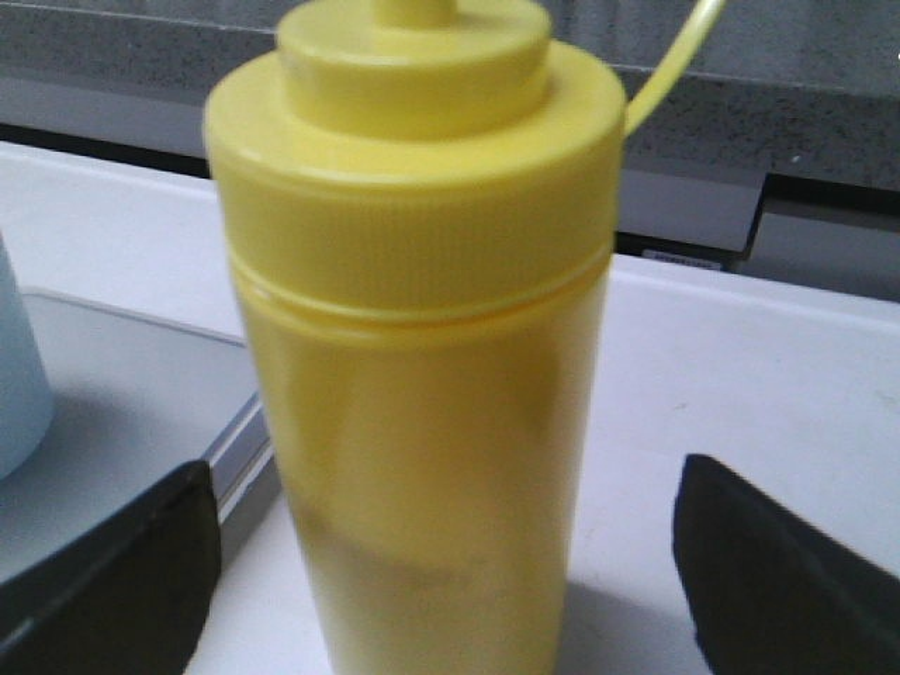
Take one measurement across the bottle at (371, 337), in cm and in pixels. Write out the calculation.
Physical span ≈ 5.7 cm
Edges: (248, 337), (596, 337)
Apparent span = 596 - 248 = 348 px
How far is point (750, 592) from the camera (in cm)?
9.2
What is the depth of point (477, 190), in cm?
8.3
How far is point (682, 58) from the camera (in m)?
0.12
